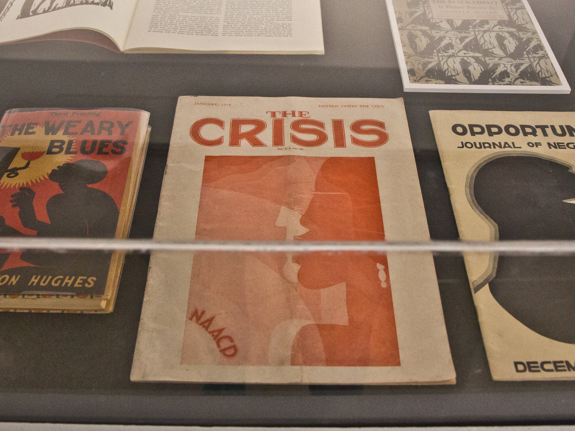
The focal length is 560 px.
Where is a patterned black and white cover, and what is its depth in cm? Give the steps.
Pixel: (470, 40)
Opposite edges: (389, 14), (561, 70)
Size in pixels = √((561 - 389)² + (70 - 14)²) = 181 px
Real size ≈ 18.4 cm
Depth = focal length × real size / size in pixels = 560 × 18.4 / 181 = 56.9 cm
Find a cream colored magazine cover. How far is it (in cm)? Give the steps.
Pixel: (291, 288)
Opposite edges: (255, 99), (324, 382)
Size in pixels = √((324 - 255)² + (382 - 99)²) = 291 px
Real size ≈ 21.7 cm
Depth = focal length × real size / size in pixels = 560 × 21.7 / 291 = 41.8 cm
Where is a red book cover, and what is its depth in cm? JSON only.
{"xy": [49, 203], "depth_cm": 43.8}
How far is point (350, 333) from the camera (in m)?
0.40
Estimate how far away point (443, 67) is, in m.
0.55
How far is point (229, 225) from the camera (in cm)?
43.3
